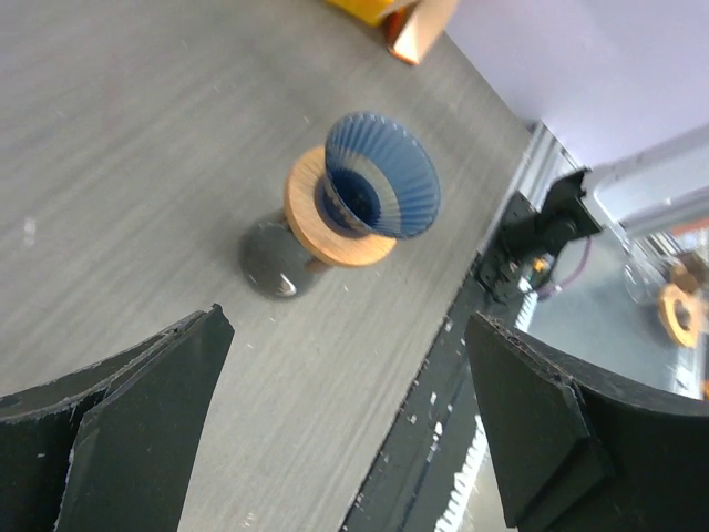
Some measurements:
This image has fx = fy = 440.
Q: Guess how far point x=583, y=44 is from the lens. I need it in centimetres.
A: About 70.2 cm.
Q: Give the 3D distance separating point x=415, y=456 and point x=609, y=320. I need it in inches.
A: About 18.9 in.
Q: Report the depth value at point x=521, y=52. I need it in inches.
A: About 29.2 in.
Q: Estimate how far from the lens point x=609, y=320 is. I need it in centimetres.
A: About 74.8 cm.
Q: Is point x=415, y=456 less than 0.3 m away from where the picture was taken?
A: Nope.
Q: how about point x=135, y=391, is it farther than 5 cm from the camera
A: Yep.
